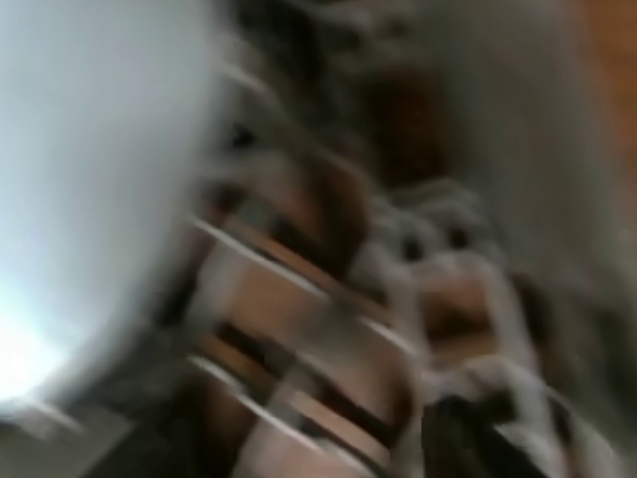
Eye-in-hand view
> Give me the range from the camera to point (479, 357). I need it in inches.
7.8in.
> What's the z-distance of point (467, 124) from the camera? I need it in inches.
7.9in.
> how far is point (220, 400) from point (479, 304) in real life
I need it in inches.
3.4in.
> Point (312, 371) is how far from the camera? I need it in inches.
8.0in.
